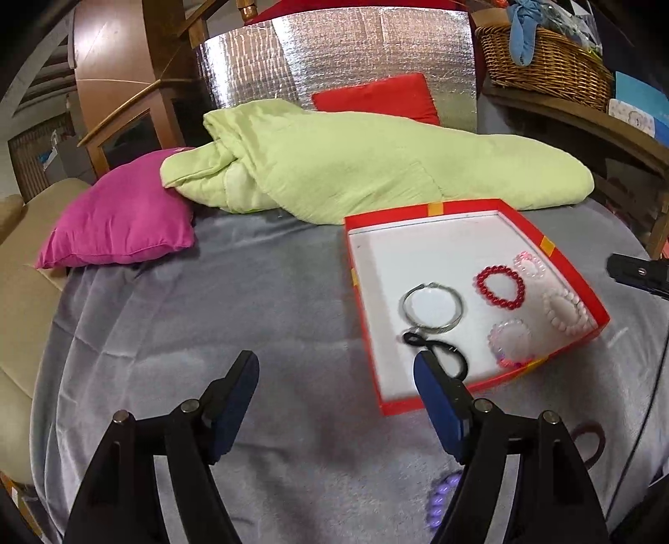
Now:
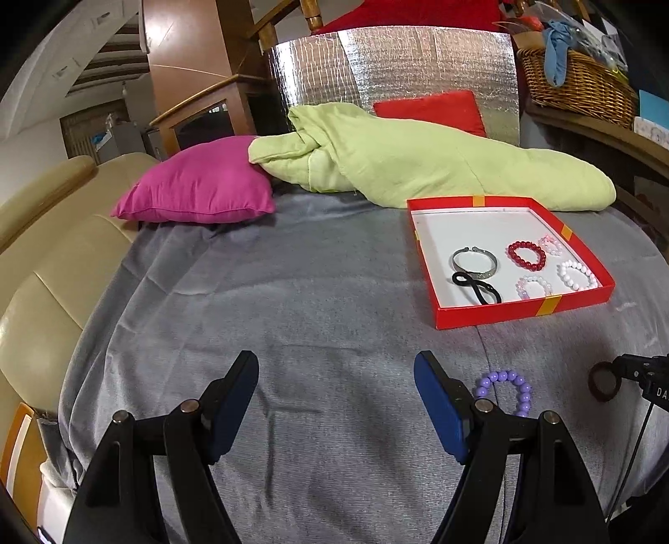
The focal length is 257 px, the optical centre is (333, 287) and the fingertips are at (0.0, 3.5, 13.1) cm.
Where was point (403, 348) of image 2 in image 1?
[339, 448]
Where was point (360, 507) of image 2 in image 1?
out of view
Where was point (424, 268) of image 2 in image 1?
[365, 327]
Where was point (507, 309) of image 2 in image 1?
[476, 383]
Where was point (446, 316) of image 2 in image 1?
[391, 410]
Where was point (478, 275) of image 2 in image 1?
[437, 330]
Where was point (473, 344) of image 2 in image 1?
[428, 434]
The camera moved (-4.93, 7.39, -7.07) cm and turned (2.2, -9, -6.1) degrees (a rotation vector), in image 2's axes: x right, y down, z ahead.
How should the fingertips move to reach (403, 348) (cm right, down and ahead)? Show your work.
Match in image 1: (339, 448)
Lens distortion: too large to triangulate
Estimated depth ≈ 23.5 cm
Right of the camera ≈ 6.7 cm
Down from the camera ≈ 5.9 cm
Offset = (right, down, depth) − fingertips = (6.7, 5.9, 23.5) − (0.0, 3.5, 13.1) = (6.7, 2.4, 10.4) cm
Between the fingers? no
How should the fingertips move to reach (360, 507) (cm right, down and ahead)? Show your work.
Match in image 1: out of view, so can't triangulate
Estimated depth ≈ 13.6 cm
Right of the camera ≈ 1.9 cm
Down from the camera ≈ 16.2 cm
Offset = (right, down, depth) − fingertips = (1.9, 16.2, 13.6) − (0.0, 3.5, 13.1) = (1.9, 12.7, 0.5) cm
Between the fingers? no
